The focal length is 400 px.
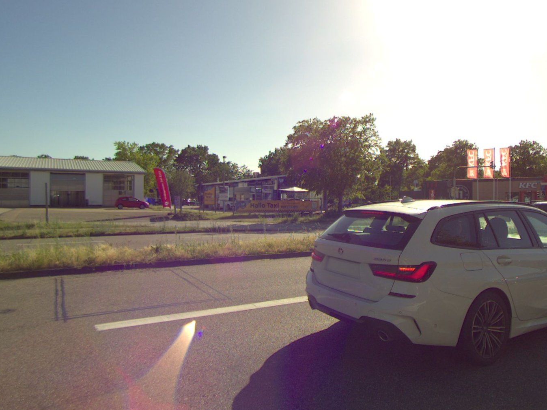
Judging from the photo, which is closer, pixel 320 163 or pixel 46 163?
pixel 320 163

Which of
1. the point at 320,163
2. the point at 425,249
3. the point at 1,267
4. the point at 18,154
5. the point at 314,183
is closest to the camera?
the point at 425,249

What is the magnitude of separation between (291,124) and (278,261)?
88.8 feet

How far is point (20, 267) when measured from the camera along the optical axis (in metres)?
7.30

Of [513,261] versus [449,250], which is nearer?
[449,250]

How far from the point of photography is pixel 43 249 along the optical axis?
7977 mm

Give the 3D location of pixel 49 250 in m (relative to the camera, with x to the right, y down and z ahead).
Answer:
(-4.41, 0.86, 8.05)

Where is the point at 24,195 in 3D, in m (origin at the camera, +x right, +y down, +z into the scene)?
(-30.16, -1.13, 49.37)

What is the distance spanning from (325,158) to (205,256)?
73.9 ft

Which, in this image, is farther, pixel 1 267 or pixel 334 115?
pixel 334 115

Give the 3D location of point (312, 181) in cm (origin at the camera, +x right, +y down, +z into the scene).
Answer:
(322, -189, 3250)

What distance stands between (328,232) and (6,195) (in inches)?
2166

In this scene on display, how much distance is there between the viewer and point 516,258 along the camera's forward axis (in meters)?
3.86

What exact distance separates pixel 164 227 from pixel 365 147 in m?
19.1

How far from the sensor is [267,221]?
27.2m

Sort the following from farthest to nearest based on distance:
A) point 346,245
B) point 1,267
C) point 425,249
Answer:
point 1,267 > point 346,245 > point 425,249

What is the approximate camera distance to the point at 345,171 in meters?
31.7

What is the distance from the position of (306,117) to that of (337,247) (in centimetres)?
2816

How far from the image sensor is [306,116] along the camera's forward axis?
102 ft

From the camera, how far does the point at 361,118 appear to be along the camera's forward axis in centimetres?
3302

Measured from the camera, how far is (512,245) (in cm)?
391

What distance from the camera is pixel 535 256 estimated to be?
3.97 metres

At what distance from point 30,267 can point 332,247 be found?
19.7 feet
